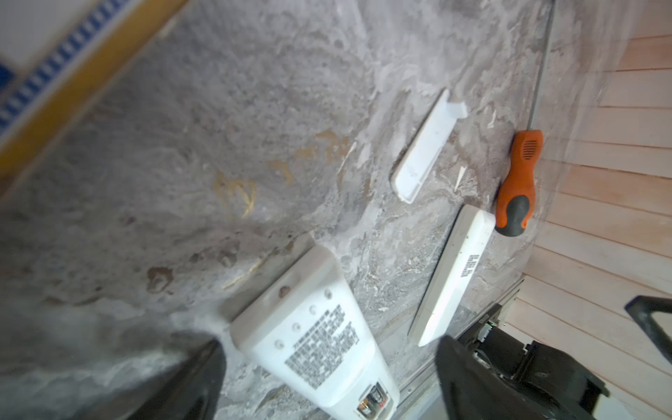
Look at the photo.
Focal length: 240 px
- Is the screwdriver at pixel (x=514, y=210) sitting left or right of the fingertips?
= right
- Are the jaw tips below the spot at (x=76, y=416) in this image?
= no
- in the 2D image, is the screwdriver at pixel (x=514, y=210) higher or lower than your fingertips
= higher
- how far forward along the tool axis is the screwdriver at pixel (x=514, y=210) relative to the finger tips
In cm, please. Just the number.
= 15.0
